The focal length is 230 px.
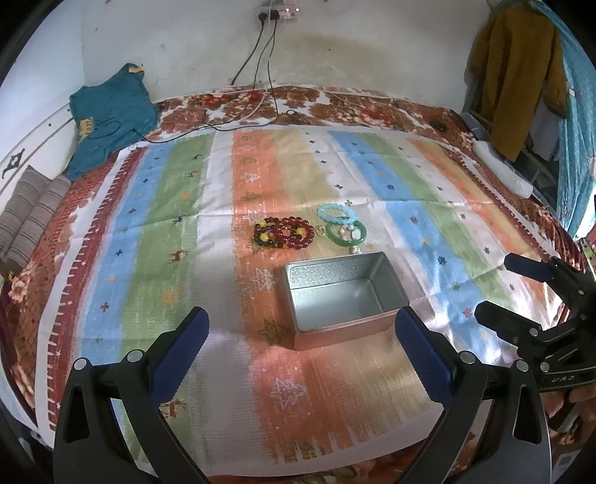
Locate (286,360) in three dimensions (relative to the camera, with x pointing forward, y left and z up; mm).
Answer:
(256, 19, -142)

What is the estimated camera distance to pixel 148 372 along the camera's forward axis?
5.8cm

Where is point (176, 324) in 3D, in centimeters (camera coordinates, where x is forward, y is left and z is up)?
(26.5, 17.1, -10.7)

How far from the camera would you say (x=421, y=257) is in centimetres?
39.0

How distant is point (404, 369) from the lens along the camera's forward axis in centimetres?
24.8

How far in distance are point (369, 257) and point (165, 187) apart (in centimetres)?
46.2

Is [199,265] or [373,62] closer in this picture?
[199,265]

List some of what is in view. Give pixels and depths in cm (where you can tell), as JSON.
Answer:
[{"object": "open metal tin", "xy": [345, 298], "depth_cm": 32.6}, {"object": "green bangle", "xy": [346, 235]}, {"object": "striped cloth", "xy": [209, 209], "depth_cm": 41.7}, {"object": "teal garment", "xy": [108, 115]}, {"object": "pale blue beaded bracelet", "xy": [335, 214]}]

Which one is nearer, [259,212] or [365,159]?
[259,212]

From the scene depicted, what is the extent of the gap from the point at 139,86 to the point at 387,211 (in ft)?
3.767

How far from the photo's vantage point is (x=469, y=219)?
0.502m

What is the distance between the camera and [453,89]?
2.969 ft

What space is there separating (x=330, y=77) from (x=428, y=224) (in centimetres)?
87.3

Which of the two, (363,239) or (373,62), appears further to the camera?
(373,62)

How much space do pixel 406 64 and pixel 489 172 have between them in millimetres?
688

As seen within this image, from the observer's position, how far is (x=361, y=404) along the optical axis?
0.216 metres

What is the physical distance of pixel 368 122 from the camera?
0.830 metres

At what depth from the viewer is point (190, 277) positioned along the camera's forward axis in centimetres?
31.6
